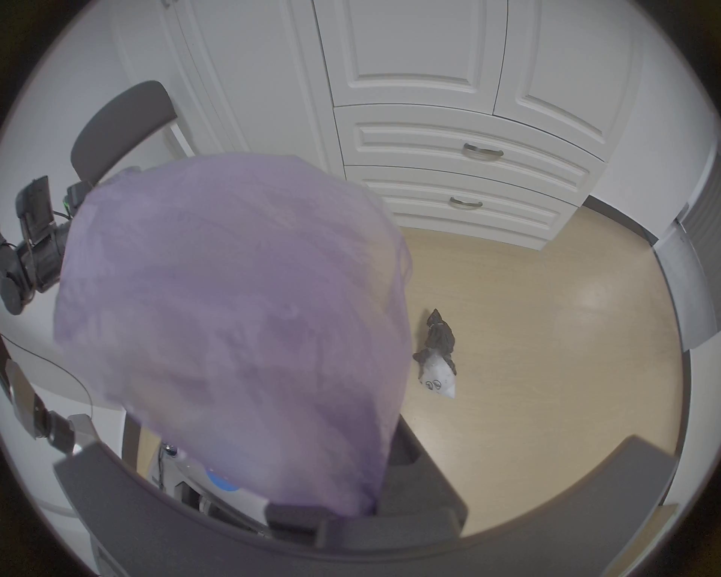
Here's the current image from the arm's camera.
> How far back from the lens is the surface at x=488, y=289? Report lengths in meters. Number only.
0.583
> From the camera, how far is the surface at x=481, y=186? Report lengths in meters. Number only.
0.491
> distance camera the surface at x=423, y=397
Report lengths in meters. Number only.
0.461
